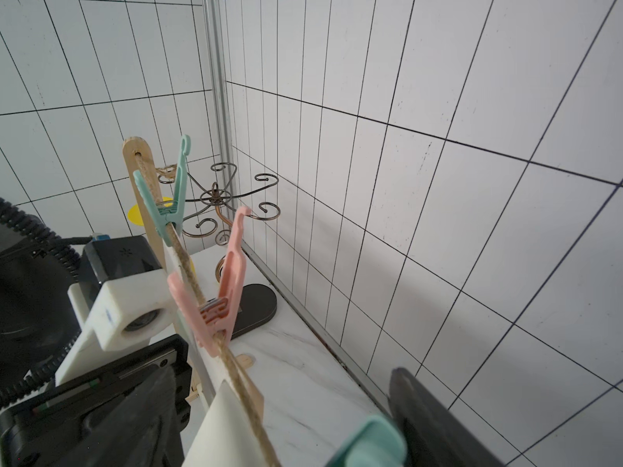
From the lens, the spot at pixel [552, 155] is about 25.4cm away.
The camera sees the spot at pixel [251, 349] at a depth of 58.3cm.
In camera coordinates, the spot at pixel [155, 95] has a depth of 60.5cm.
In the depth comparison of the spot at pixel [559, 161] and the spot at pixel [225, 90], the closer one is the spot at pixel [559, 161].
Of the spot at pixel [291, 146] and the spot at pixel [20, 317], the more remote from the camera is the spot at pixel [291, 146].
